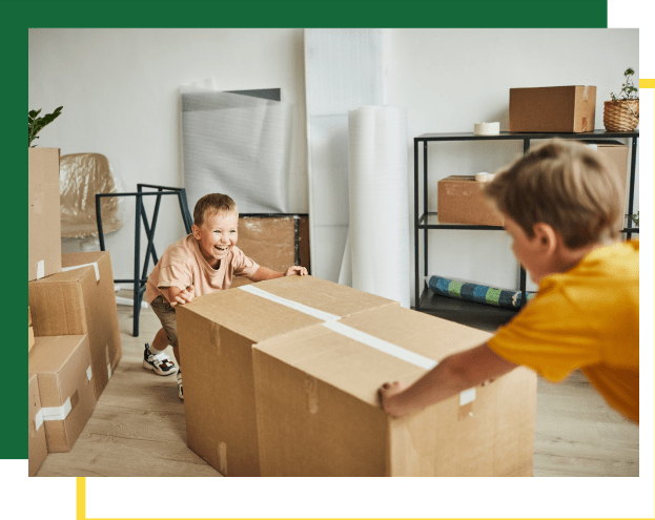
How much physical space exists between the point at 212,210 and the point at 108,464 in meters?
0.84

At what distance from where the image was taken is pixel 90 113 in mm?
3753

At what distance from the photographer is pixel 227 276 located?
2.26 m

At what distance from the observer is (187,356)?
1762mm

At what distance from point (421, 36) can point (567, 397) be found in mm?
1903

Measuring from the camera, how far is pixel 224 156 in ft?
11.7

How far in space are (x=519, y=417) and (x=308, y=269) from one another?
232 cm

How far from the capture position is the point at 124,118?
372cm

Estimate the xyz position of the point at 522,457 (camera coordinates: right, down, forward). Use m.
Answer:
(0.42, 0.42, 1.37)

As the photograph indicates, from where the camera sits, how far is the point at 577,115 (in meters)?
2.76

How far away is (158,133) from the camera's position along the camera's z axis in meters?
3.69

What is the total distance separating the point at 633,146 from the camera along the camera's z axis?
116 inches

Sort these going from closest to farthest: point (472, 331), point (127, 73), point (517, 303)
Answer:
point (472, 331), point (517, 303), point (127, 73)

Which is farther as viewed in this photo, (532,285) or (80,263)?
(532,285)

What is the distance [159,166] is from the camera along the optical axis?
3.72 m

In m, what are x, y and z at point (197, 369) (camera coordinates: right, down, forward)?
(-0.35, 0.30, 1.74)

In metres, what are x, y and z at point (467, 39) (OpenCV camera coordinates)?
(0.69, -1.08, 3.15)

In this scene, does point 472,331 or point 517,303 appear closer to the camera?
point 472,331

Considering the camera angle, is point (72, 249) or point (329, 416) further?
point (72, 249)

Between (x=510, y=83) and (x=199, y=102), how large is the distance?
5.47 feet

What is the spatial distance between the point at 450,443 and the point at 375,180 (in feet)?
6.48

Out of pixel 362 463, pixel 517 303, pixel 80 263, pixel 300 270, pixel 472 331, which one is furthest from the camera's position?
pixel 517 303

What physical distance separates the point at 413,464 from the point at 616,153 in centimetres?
203
